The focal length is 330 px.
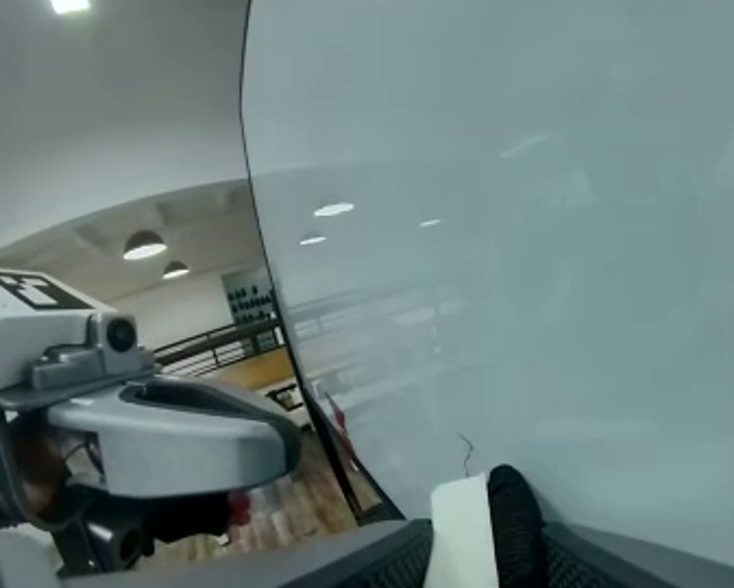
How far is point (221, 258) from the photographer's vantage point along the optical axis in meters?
5.648

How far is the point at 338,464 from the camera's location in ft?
3.600

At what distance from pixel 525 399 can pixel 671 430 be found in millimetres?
54

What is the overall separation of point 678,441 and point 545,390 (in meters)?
0.046

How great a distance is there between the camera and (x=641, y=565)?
37 mm

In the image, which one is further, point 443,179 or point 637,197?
point 443,179

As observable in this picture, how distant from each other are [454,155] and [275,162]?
465 millimetres

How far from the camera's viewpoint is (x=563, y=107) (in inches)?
2.72

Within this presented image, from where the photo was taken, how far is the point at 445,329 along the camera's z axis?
0.146 metres

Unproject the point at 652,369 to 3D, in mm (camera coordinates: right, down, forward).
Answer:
(64, 15, 55)

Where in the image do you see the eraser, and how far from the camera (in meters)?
(467,573), 0.071 meters

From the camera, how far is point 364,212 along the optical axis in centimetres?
20.8

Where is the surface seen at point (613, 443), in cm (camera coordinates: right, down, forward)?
(6.7, 4.1, 6.7)

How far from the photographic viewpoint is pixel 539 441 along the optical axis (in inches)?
3.85

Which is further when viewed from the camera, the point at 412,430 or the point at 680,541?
the point at 412,430

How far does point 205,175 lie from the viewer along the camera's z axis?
108.25 inches

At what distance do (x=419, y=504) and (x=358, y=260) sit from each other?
0.721 feet
